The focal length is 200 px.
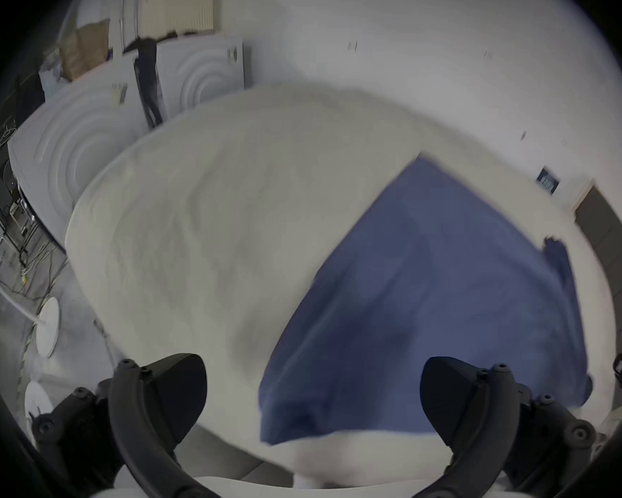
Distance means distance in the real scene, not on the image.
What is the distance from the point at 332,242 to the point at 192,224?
0.181 meters

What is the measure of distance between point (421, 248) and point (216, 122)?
56.9 cm

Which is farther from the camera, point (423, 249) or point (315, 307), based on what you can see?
point (423, 249)

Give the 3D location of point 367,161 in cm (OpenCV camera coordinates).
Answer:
(10.2, -16.1, 34.0)

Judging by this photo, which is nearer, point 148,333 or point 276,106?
point 148,333

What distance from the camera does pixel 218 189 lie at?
27.7 cm

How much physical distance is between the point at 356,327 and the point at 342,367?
1.53 inches

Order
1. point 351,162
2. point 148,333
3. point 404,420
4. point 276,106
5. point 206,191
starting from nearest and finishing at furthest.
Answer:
point 404,420 < point 148,333 < point 206,191 < point 351,162 < point 276,106

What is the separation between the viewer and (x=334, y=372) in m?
0.152

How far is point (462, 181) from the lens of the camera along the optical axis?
35.6 centimetres

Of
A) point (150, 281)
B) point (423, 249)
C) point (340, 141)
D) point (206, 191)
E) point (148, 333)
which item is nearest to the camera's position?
point (148, 333)

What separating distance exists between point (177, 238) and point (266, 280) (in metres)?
0.135

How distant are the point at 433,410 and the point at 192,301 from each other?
212 millimetres

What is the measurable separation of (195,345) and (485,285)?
35.2cm

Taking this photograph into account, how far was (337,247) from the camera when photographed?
0.743 ft

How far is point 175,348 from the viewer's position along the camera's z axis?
150 millimetres

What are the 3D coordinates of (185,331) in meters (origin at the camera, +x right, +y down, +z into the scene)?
(-0.122, 0.078, 0.161)

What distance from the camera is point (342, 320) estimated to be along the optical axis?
0.179 m

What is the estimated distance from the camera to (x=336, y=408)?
133 millimetres

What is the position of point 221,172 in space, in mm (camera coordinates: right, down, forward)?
(-149, -128, 303)

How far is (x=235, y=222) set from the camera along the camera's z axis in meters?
0.241

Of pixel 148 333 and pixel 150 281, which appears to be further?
pixel 150 281

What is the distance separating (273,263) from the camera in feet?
0.691
